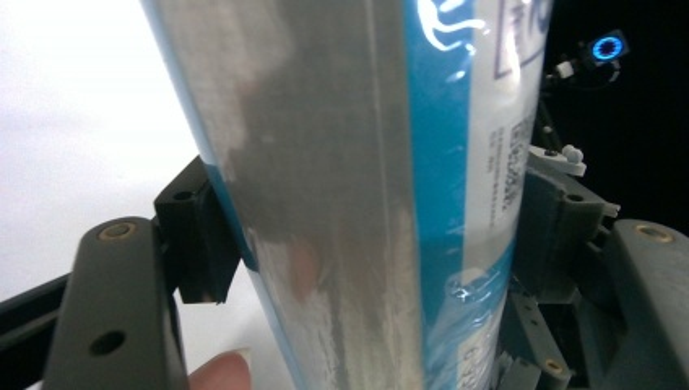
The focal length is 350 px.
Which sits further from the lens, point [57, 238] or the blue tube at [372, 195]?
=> Point [57, 238].
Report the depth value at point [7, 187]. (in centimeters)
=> About 16.2cm.
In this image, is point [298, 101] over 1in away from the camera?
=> Yes.
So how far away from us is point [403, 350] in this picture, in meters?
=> About 0.079m.
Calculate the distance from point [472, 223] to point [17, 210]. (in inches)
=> About 7.8in.
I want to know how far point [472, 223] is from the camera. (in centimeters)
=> About 6.7cm.
